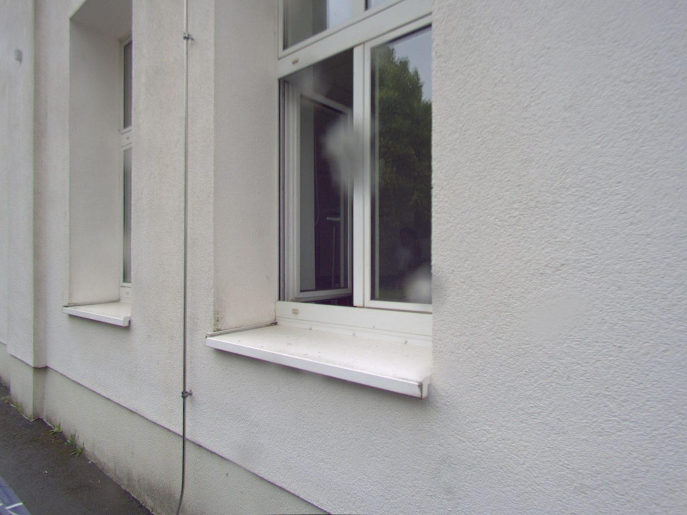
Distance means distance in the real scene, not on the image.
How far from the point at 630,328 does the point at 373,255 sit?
4.39 m

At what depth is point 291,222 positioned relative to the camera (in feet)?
7.50

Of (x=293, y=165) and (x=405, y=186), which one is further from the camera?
(x=293, y=165)

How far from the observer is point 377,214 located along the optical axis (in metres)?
1.80

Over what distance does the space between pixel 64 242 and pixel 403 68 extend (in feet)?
10.8

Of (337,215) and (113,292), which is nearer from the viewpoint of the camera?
(337,215)

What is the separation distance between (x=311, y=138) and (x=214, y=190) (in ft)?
2.16

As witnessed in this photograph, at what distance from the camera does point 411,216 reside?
1783 mm

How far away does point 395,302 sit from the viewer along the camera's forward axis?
3867mm

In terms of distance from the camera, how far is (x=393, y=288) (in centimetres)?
383

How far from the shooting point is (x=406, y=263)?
1825 mm

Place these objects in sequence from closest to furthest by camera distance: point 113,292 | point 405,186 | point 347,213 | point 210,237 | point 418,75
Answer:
point 418,75 < point 405,186 < point 210,237 < point 347,213 < point 113,292

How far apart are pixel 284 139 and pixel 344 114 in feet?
2.15

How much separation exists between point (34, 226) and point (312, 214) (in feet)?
9.02

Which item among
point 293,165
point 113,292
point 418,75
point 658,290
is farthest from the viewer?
point 658,290

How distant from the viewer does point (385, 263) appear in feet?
6.21

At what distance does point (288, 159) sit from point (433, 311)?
8.85 ft

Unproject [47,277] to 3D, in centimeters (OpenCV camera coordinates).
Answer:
(-255, 17, 356)

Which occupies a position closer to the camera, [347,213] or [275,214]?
[275,214]

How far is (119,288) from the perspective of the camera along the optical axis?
3.59 m

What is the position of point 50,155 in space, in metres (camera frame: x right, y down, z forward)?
(-2.55, -0.86, 3.58)

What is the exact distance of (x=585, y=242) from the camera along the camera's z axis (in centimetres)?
112

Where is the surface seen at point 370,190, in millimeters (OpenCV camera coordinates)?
(118, -282, 1866)
